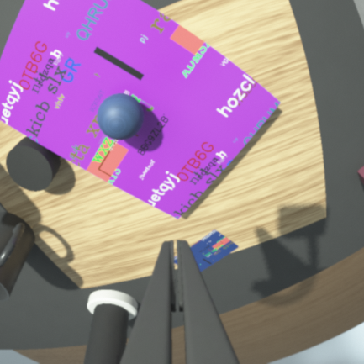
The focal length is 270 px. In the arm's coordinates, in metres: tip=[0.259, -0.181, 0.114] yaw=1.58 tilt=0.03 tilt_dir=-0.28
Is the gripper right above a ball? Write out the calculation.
Ball: pixel (120, 116)
Where the gripper would land: (170, 114)
Error right in the image ~ -0.038 m
Error up in the image ~ 0.014 m
Image right, in the arm's axes = (cos(yaw), sin(yaw)) = (cos(1.58), sin(1.58)) = (-0.009, 1.000)
Image up, in the arm's axes = (-sin(yaw), cos(yaw)) = (-1.000, -0.009)
Move = error right * image right + error up * image up = -0.038 * (-0.009, 1.000) + 0.014 * (-1.000, -0.009) = (-0.014, -0.038) m
Target = tip + move = (0.259, -0.181) + (-0.014, -0.038) = (0.245, -0.219) m
Length of the move = sqrt((-0.014)**2 + (-0.038)**2) = 0.040 m
Lined up (within 0.02 m)? 0.040 >= 0.02, so no
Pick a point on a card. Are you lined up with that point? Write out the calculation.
Card: pixel (211, 249)
Where the gripper would land: (170, 114)
Error right in the image ~ 0.048 m
Error up in the image ~ -0.203 m
Image right, in the arm's axes = (cos(yaw), sin(yaw)) = (cos(1.58), sin(1.58)) = (-0.009, 1.000)
Image up, in the arm's axes = (-sin(yaw), cos(yaw)) = (-1.000, -0.009)
Move = error right * image right + error up * image up = 0.048 * (-0.009, 1.000) + (-0.203) * (-1.000, -0.009) = (0.203, 0.050) m
Target = tip + move = (0.259, -0.181) + (0.203, 0.050) = (0.462, -0.131) m
Length of the move = sqrt(0.203**2 + 0.050**2) = 0.209 m
Lined up (within 0.02 m)? 0.209 >= 0.02, so no
